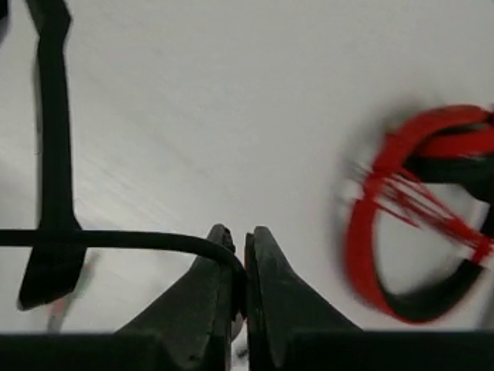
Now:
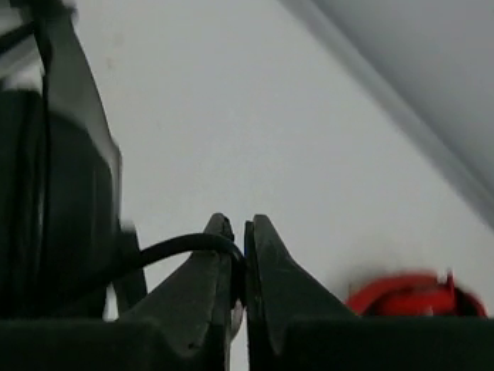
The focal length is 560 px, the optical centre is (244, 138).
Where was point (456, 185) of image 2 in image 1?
out of view
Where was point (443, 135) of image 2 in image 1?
out of view
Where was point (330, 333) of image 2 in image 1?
on the gripper
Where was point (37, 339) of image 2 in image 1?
on the gripper
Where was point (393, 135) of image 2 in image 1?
out of view
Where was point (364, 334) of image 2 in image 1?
on the gripper
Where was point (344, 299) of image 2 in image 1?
[380, 141]
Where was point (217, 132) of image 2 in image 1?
out of view
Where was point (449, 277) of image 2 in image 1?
out of view
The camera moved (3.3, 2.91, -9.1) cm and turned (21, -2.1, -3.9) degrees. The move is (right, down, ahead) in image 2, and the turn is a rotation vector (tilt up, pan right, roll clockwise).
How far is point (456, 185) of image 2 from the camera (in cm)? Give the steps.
Same point in image 1: out of view, so can't triangulate
Depth by eye: about 67.9 cm
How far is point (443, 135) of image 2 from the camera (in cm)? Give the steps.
Same point in image 1: out of view, so can't triangulate
Depth by eye: about 70.7 cm
